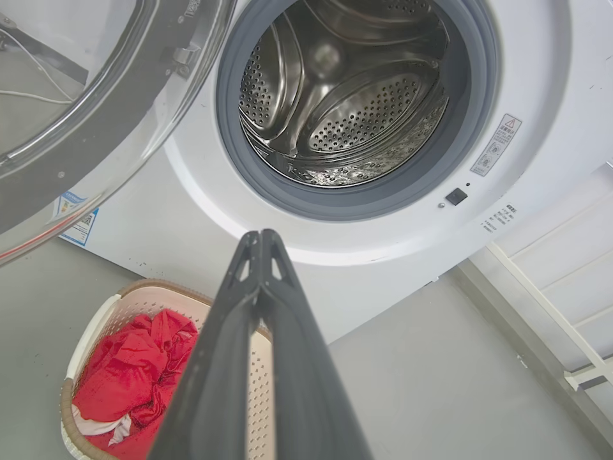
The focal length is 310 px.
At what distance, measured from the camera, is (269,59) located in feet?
2.302

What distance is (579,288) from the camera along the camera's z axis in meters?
1.548

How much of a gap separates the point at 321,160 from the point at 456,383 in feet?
2.874

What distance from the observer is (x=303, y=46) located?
690 mm

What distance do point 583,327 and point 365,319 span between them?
1.451 m

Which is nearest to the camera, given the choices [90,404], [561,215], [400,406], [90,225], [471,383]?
[90,404]

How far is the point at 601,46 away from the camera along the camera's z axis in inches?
13.69

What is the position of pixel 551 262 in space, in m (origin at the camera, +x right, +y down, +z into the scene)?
(1.198, 0.158, 1.662)

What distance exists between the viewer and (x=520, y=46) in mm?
362

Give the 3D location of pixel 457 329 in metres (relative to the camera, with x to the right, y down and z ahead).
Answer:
(0.611, 0.406, 1.364)

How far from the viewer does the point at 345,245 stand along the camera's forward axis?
54.4cm

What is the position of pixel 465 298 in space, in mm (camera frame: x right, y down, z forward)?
(766, 335, 1630)

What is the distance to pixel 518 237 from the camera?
1.766m

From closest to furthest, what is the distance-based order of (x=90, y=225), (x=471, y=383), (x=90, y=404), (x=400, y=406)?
(x=90, y=404), (x=90, y=225), (x=400, y=406), (x=471, y=383)

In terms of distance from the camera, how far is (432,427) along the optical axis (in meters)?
0.892

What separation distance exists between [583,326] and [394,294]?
1.467 metres

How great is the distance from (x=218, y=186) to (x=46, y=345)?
36.4 centimetres

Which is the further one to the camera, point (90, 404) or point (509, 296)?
point (509, 296)

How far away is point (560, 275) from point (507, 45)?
1662mm

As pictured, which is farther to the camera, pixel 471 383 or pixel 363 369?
pixel 471 383

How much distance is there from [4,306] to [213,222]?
35.5cm

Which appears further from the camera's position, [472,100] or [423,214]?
[423,214]

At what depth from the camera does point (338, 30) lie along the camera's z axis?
2.203 feet
